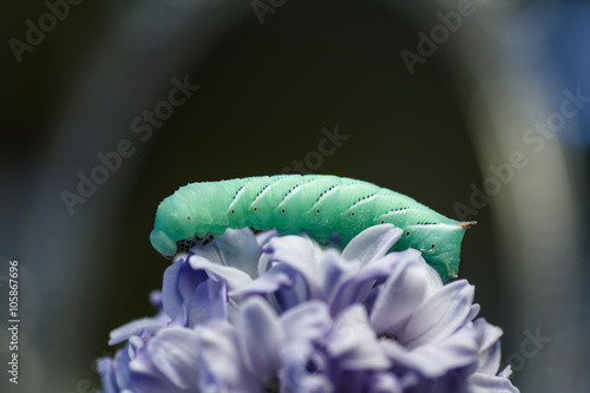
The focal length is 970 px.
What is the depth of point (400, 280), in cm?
18.8
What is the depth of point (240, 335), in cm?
17.7
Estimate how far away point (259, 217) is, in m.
0.242
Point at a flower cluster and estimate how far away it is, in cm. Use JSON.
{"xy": [307, 323], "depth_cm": 17.5}
